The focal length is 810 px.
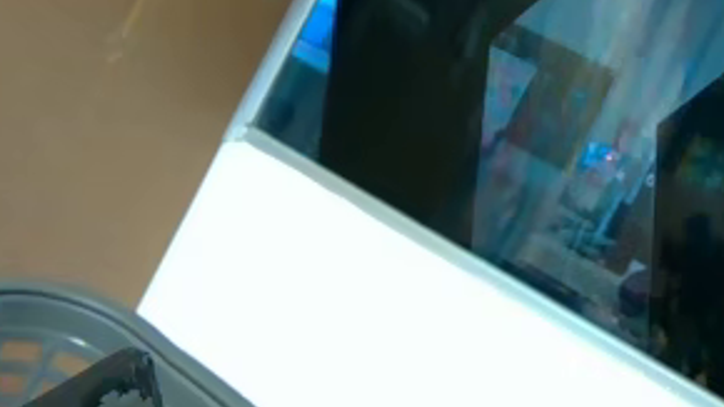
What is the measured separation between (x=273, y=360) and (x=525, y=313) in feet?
0.92

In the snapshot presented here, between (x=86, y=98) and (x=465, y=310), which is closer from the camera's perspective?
(x=86, y=98)

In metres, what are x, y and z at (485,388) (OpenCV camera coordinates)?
(0.131, 0.191, 0.861)

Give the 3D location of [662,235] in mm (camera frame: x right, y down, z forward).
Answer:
(307, 35, 801)

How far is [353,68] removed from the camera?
0.94 metres

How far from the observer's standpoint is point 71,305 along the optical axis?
0.60 meters

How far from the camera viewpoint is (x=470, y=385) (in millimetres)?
866

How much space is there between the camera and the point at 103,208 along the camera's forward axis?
834mm

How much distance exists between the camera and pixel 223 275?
95.8 cm

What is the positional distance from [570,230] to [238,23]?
40.6 centimetres

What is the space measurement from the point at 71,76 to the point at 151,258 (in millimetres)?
291

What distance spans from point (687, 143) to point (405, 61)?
323 mm

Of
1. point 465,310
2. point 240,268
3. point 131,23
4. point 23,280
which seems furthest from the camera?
point 240,268

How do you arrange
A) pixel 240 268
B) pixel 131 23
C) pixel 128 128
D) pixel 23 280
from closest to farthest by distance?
pixel 23 280 < pixel 131 23 < pixel 128 128 < pixel 240 268

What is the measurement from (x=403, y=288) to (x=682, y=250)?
0.982 ft

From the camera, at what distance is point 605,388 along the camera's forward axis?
0.82 meters

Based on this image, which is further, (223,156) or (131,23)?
(223,156)

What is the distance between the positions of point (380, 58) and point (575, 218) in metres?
0.28

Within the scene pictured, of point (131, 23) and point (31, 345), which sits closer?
point (31, 345)

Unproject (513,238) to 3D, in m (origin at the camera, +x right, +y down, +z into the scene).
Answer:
(0.163, 0.037, 0.865)

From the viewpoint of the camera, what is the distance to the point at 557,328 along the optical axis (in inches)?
33.21

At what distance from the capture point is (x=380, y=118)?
3.027 ft

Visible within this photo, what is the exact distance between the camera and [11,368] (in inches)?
23.34
